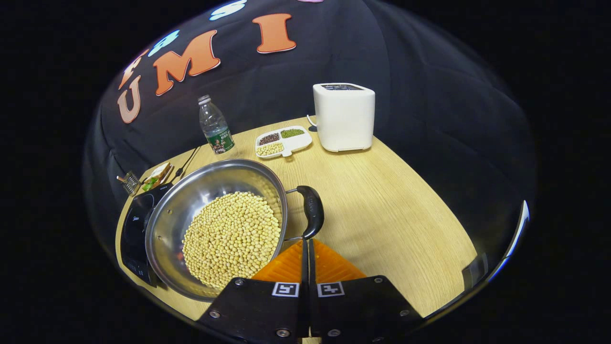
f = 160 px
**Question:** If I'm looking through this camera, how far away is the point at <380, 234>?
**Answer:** 18.0 centimetres

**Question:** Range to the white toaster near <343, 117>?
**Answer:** 28.4 centimetres

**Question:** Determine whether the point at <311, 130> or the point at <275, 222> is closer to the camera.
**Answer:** The point at <275, 222>

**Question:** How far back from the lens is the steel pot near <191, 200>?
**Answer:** 24.0 centimetres

